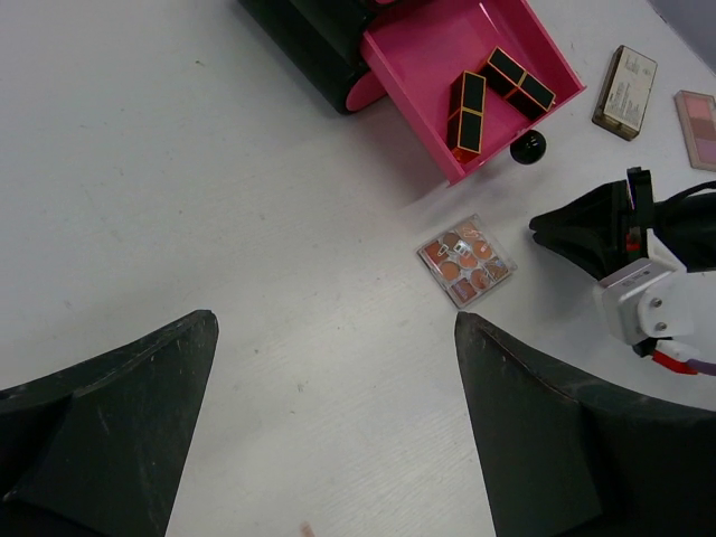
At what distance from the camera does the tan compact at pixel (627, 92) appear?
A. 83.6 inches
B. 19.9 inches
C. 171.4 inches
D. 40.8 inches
B. 19.9 inches
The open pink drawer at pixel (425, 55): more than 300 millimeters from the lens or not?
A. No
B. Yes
B. Yes
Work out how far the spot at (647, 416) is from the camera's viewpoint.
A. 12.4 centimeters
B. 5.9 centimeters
B. 5.9 centimeters
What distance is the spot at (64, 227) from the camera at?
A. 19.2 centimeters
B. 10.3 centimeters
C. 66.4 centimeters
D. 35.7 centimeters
D. 35.7 centimeters
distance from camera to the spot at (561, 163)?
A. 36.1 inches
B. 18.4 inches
B. 18.4 inches
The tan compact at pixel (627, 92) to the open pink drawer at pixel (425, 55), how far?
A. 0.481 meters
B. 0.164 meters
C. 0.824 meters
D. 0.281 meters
D. 0.281 meters
